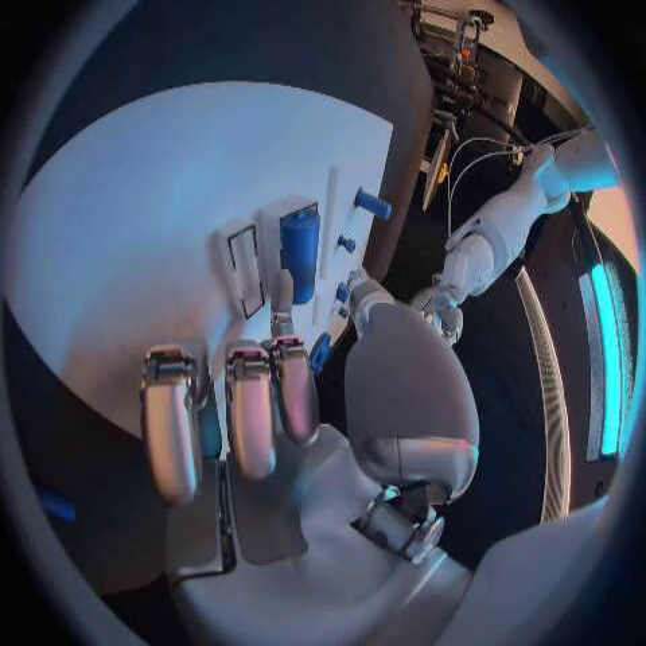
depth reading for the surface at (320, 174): 141 millimetres
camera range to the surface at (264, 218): 107 millimetres
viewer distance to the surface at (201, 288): 99 millimetres
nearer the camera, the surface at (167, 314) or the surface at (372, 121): the surface at (167, 314)
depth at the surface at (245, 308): 128 millimetres
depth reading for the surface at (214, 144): 67 millimetres
